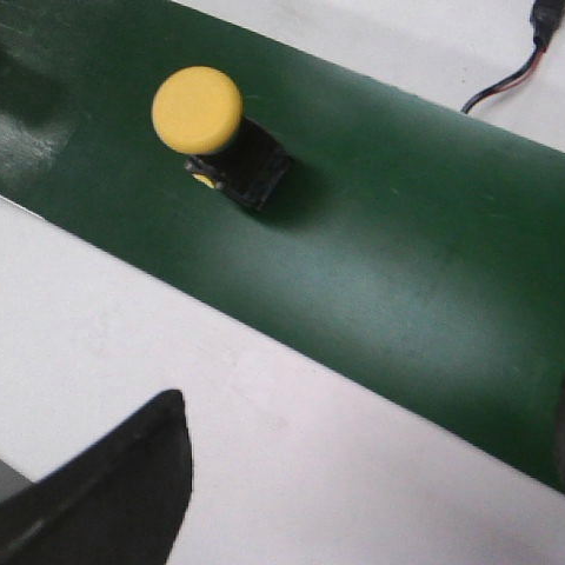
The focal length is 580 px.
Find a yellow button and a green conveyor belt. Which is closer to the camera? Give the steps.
Yellow button: at (197, 108), depth ~ 24.1 cm
Green conveyor belt: at (443, 258), depth ~ 28.8 cm
Compare the depths: 24.1 < 28.8
Closer: yellow button
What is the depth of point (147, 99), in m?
0.334
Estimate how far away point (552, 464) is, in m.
0.261
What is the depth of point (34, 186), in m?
0.332
